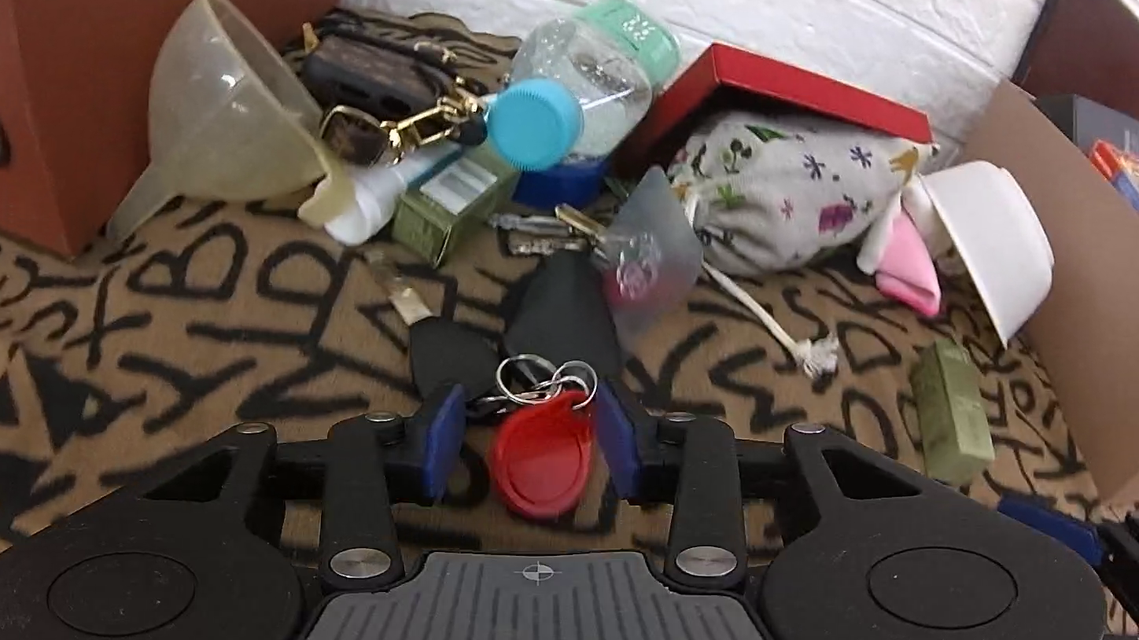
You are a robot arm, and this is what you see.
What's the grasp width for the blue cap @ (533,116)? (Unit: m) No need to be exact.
0.03 metres
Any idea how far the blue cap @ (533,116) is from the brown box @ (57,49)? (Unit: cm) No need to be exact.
16 centimetres
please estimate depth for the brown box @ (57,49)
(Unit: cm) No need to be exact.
13 centimetres
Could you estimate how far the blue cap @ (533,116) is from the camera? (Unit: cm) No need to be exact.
19 centimetres
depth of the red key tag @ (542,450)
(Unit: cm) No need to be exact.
15 centimetres
